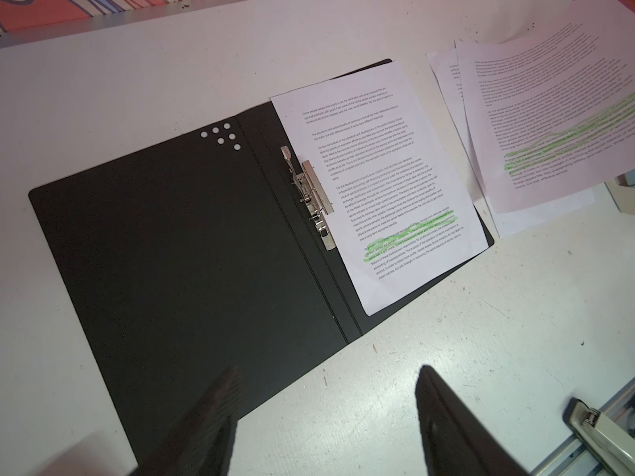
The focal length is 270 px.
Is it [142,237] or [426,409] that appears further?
[142,237]

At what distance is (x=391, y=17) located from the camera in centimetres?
42.6

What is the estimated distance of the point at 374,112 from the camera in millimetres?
388

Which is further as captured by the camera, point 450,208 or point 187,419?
point 450,208

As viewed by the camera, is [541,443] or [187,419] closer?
[187,419]

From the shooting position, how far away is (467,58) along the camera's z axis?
43.7cm

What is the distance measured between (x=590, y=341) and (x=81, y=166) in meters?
0.701

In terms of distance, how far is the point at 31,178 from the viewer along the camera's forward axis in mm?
300

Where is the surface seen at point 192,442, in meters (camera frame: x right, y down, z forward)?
(-0.030, 0.045, 0.065)

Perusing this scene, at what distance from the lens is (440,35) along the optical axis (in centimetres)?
43.7

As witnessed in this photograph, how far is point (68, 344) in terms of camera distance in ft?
0.910

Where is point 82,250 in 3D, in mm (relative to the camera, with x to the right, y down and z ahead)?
(-253, 12, 295)

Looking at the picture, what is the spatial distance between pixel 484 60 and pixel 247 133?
419 millimetres

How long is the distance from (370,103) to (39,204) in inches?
16.49

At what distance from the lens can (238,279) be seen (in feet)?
1.032

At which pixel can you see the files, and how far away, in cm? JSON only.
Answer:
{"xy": [387, 185], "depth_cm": 36.9}

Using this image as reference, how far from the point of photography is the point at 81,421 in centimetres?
26.8

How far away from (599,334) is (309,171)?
1.559 ft
